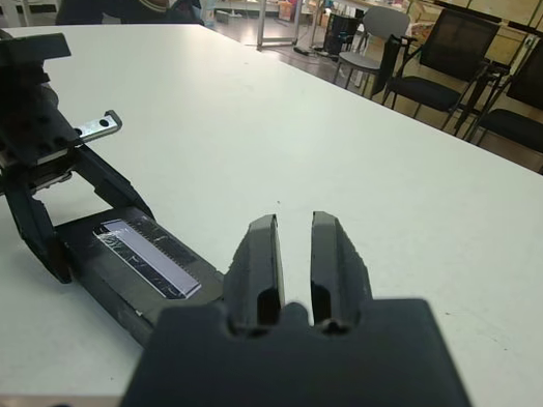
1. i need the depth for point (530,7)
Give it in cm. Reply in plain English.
Point (530,7) has a depth from the camera of 273.2 centimeters.
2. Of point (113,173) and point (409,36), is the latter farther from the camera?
Yes
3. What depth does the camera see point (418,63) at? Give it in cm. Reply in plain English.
The distance from the camera to point (418,63) is 300.2 centimeters.
